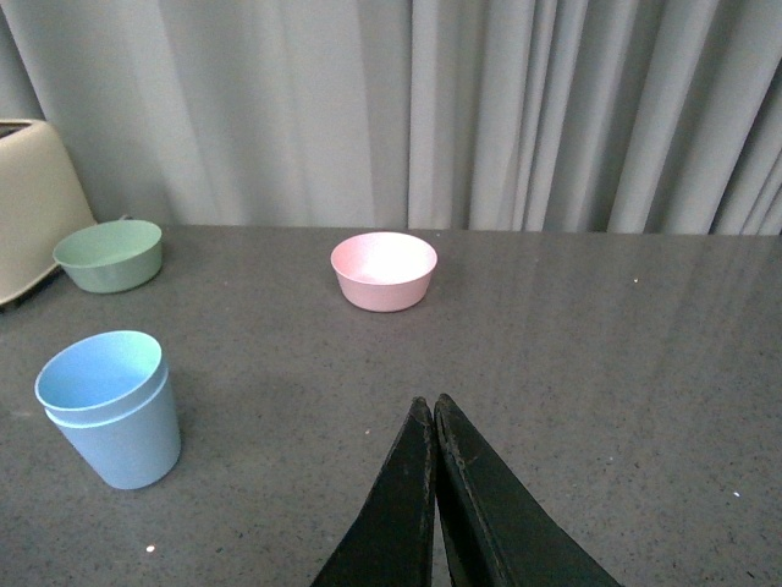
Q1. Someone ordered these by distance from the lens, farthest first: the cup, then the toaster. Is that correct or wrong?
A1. Wrong

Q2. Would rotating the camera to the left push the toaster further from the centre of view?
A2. No

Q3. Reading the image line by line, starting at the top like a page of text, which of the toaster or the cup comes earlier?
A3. The toaster

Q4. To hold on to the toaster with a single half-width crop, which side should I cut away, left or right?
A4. Right

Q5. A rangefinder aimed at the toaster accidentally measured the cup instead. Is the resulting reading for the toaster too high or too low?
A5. Too low

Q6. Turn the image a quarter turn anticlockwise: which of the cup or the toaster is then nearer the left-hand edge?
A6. The toaster

